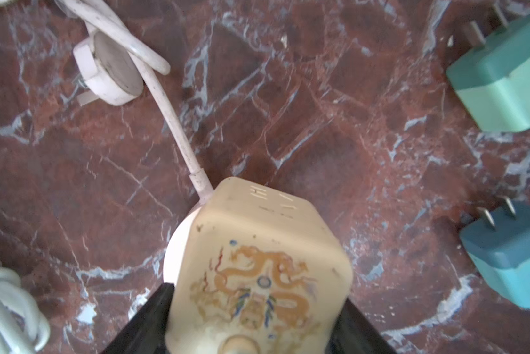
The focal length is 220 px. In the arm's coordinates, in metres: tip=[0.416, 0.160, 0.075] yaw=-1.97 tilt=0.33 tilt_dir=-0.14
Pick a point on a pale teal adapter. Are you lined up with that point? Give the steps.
Pale teal adapter: pixel (497, 91)
Where the gripper would land: (247, 291)
Gap right in the image: about 0.130 m
Gap up in the image: about 0.086 m
Image right, in the arm's axes = (cos(yaw), sin(yaw)) = (cos(-1.97), sin(-1.97)) = (-0.389, -0.921)
Image up, in the arm's axes = (-sin(yaw), cos(yaw)) = (0.921, -0.389)
Move = gap right * image right + gap up * image up = 0.130 * (-0.389, -0.921) + 0.086 * (0.921, -0.389) = (0.029, -0.153) m
Goal = tip + move = (0.416, 0.160) + (0.029, -0.153) = (0.445, 0.007) m
Length of the move = sqrt(0.029^2 + (-0.153)^2) = 0.156 m
Lined up (within 0.02 m)? 0.156 >= 0.02, so no
